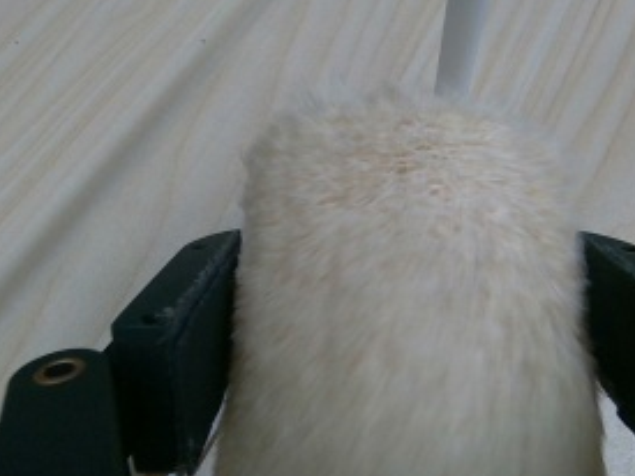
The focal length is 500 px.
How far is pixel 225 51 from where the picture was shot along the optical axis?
178 millimetres

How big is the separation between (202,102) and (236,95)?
12mm

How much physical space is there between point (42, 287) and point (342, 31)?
0.414 feet

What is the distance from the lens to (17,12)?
19.7 centimetres

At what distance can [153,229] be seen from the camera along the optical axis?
0.502 ft

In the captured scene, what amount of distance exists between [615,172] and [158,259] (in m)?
0.139

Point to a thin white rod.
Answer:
(462, 19)

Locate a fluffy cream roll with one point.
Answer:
(409, 303)

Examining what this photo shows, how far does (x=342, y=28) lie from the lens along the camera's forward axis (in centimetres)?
17.7

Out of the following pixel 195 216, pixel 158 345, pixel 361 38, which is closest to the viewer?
pixel 158 345

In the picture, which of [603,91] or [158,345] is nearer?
[158,345]

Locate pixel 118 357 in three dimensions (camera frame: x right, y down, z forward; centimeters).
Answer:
(-2.6, 1.6, 6.9)

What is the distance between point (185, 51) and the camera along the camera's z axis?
0.180 meters

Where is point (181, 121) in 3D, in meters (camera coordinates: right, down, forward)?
(-0.044, -0.038, 0.168)

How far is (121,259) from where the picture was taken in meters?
0.150

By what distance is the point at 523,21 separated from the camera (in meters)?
0.173

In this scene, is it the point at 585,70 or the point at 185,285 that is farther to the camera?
the point at 585,70

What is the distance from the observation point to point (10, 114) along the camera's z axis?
17.7 cm

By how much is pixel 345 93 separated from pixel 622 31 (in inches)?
4.00
